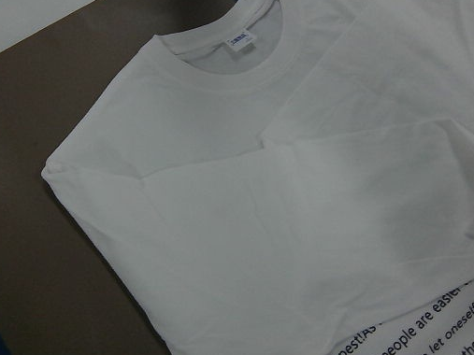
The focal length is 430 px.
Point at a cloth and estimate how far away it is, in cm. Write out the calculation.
Location: (284, 191)
Edges: (219, 19), (408, 310)
Size in the image = sqrt((408 - 219)^2 + (310 - 19)^2) = 347 px
Real size ≈ 34.9 cm
Depth = focal length * real size / size in the image = 430 * 34.9 / 347 = 43.2 cm
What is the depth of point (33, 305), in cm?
38.4
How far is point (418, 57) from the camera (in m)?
0.473
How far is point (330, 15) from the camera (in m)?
0.493
